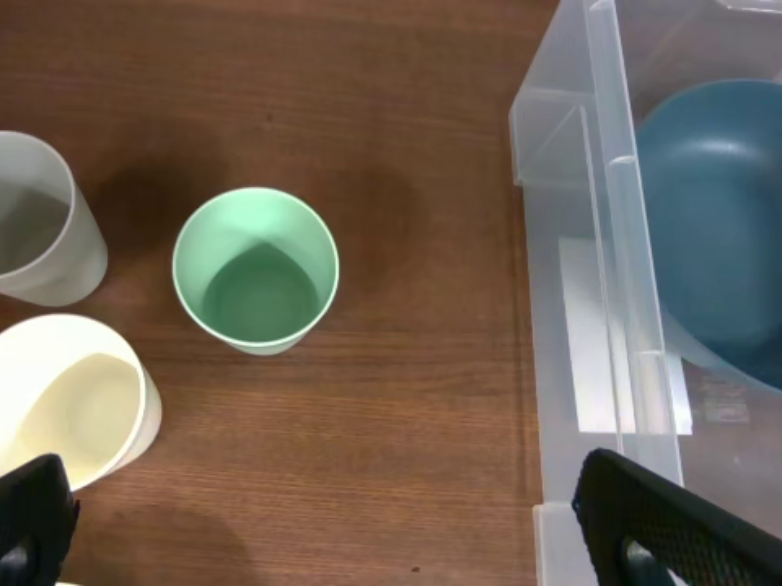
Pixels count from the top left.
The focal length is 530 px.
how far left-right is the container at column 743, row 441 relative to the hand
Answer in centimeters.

Should be 25.3 cm to the right.

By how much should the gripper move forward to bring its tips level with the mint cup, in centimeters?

Approximately 22.4 cm.

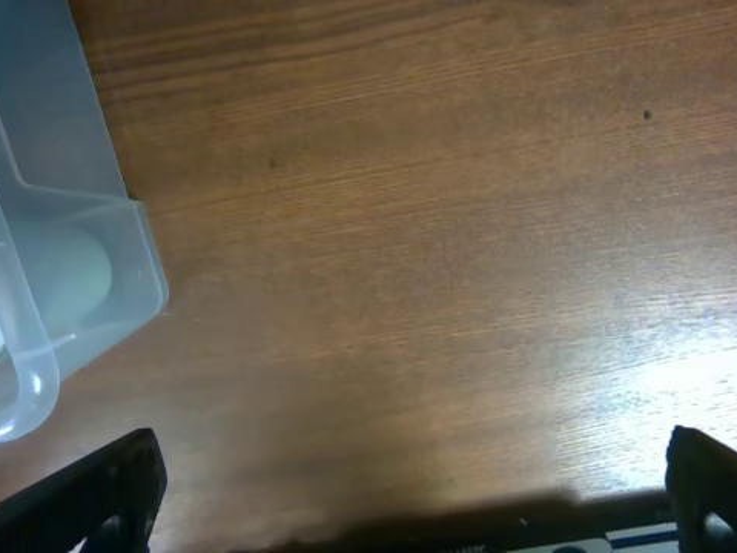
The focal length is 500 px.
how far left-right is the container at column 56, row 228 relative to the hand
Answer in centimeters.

Should be 19.7 cm to the left.

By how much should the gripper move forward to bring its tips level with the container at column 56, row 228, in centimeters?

Approximately 19.1 cm.

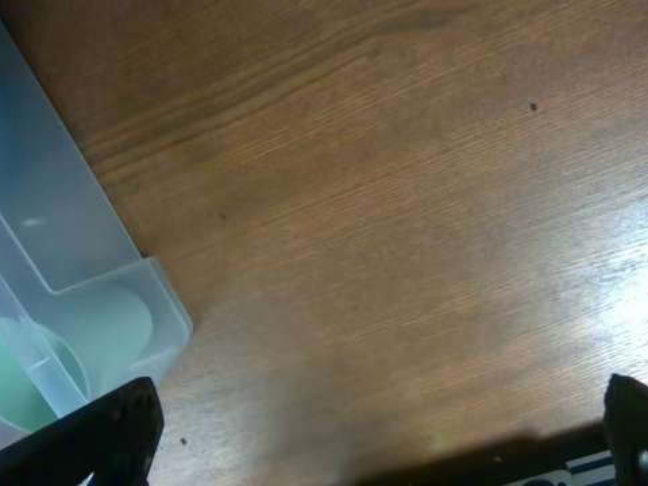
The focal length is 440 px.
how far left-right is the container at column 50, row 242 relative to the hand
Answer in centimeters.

Should be 24.6 cm to the left.

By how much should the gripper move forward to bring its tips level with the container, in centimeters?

Approximately 22.6 cm.

